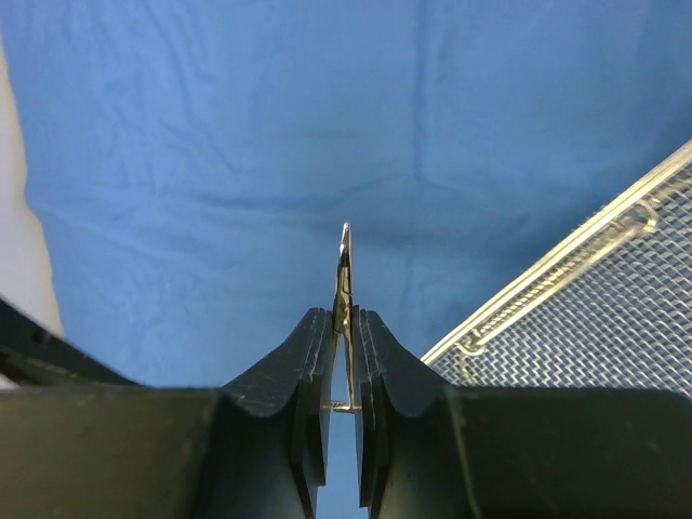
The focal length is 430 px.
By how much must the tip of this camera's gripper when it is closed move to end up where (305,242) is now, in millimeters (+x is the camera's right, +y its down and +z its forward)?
(-31, -32, 231)

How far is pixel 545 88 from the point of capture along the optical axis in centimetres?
25.5

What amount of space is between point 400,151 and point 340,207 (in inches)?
2.73

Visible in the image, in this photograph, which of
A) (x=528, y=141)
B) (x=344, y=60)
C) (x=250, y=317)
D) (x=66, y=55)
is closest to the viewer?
(x=528, y=141)

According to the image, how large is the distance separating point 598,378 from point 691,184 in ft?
0.43

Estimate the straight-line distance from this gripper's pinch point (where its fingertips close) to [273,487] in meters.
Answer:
0.10

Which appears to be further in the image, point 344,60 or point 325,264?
point 325,264

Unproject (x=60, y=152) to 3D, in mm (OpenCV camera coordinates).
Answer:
(-383, -142, 569)

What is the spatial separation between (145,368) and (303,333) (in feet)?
1.83

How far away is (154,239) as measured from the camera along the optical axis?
1.640 ft

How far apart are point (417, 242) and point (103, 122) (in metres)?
0.41

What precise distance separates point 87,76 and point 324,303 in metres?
0.40

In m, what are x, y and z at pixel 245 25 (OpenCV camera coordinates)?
(-0.083, -0.198, 0.359)

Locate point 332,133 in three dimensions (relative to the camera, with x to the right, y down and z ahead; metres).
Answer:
(-0.009, -0.099, 0.339)

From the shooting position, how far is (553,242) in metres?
0.27

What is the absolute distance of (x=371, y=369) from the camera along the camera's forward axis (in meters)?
0.09

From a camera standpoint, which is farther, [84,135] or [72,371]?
[84,135]

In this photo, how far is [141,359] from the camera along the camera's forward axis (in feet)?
1.93

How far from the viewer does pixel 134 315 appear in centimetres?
56.6

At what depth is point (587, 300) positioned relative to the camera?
270 millimetres

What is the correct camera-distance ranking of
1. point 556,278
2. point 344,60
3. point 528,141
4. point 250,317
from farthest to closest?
point 250,317 > point 344,60 > point 528,141 > point 556,278

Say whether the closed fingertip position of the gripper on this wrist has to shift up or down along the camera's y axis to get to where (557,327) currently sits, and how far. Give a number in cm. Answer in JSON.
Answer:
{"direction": "down", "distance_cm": 2.8}

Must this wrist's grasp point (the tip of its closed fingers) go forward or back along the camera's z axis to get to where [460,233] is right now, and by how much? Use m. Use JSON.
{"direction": "forward", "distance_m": 0.154}

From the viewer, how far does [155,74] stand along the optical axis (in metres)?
0.43

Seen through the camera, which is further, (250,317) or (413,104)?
(250,317)

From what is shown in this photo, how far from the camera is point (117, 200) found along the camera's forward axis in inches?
20.53

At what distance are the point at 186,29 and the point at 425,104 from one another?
0.25 m
